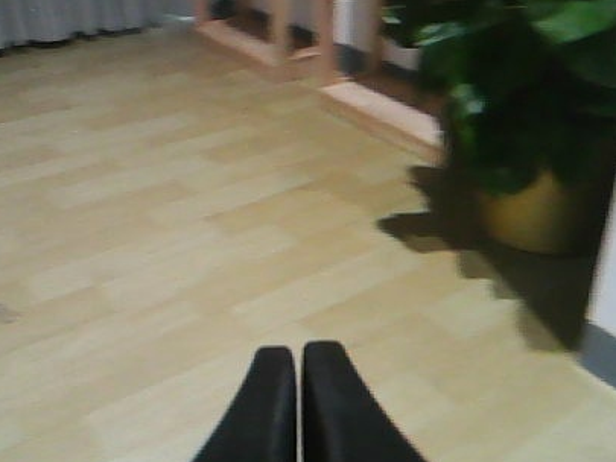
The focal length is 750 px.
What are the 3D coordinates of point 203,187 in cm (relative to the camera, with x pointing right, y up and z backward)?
(-28.6, 11.8, -204.5)

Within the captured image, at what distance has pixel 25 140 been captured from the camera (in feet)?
7.601

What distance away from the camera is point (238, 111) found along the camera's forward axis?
2532mm

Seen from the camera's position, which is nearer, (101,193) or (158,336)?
(158,336)

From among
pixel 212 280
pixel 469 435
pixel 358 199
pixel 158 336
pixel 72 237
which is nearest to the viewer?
pixel 469 435

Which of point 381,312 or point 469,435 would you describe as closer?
point 469,435

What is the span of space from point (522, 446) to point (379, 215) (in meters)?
0.782

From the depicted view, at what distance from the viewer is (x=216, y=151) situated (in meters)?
2.251

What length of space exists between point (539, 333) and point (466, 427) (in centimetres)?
32.7

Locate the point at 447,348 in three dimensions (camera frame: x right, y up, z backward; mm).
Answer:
(267, -225, -1457)

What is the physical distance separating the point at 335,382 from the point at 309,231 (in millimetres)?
1724

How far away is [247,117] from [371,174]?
1.889 ft

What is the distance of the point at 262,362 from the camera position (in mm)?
129

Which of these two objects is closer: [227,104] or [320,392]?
[320,392]

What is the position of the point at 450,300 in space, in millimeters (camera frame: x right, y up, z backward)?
(300, -145, -1593)

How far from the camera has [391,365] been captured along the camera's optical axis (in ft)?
4.615

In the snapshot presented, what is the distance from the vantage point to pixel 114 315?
1540 mm

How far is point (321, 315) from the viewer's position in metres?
1.535

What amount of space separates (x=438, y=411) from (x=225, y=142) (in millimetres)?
1248

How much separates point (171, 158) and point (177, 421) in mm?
1083

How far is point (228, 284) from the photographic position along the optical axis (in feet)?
5.360

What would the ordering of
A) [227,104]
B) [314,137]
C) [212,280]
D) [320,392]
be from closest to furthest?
[320,392], [212,280], [314,137], [227,104]

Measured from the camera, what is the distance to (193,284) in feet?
5.367
